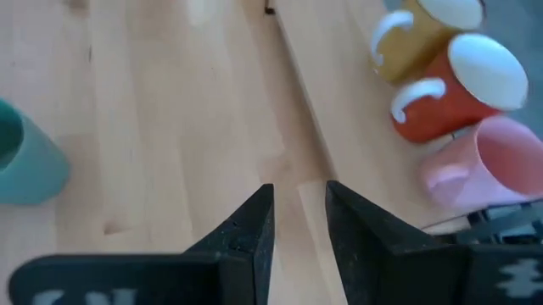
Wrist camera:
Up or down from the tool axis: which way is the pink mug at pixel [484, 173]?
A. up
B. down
B.
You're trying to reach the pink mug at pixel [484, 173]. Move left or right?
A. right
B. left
A.
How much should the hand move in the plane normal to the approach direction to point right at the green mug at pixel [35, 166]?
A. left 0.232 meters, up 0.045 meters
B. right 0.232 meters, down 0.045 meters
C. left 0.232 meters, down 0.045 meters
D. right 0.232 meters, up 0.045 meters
C.
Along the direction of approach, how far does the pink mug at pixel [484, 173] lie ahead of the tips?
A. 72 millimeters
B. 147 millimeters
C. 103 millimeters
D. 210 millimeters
B.
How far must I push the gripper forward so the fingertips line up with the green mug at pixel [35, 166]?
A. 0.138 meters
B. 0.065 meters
A.
